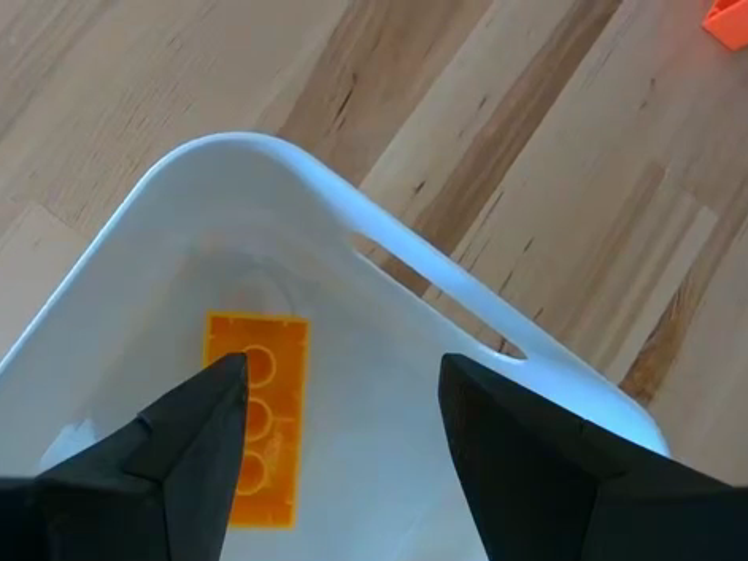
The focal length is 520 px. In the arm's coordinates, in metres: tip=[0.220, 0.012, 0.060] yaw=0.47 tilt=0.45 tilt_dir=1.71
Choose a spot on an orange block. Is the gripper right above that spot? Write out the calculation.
Orange block: at (267, 336)
Where the gripper would land: (301, 359)
Gap right in the image: about -0.015 m
Gap up in the image: about 0.009 m
Image right, in the arm's axes = (cos(yaw), sin(yaw)) = (cos(0.47), sin(0.47)) = (0.892, 0.453)
Image up, in the arm's axes = (-sin(yaw), cos(yaw)) = (-0.453, 0.892)
Move = gap right * image right + gap up * image up = -0.015 * (0.892, 0.453) + 0.009 * (-0.453, 0.892) = (-0.017, 0.001) m
New position = tip + move = (0.220, 0.012) + (-0.017, 0.001) = (0.203, 0.013) m
Length of the move = sqrt((-0.017)^2 + 0.001^2) = 0.017 m
Lined up (within 0.02 m)? 0.017 < 0.02, so yes
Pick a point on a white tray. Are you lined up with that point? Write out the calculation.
White tray: at (226, 236)
Where the gripper would land: (301, 359)
Gap right in the image: about -0.028 m
Gap up in the image: about 0.044 m
Image right, in the arm's axes = (cos(yaw), sin(yaw)) = (cos(0.47), sin(0.47)) = (0.892, 0.453)
Image up, in the arm's axes = (-sin(yaw), cos(yaw)) = (-0.453, 0.892)
Move = gap right * image right + gap up * image up = -0.028 * (0.892, 0.453) + 0.044 * (-0.453, 0.892) = (-0.045, 0.027) m
New position = tip + move = (0.220, 0.012) + (-0.045, 0.027) = (0.175, 0.039) m
Length of the move = sqrt((-0.045)^2 + 0.027^2) = 0.052 m
Lined up (within 0.02 m)? 0.052 >= 0.02, so no
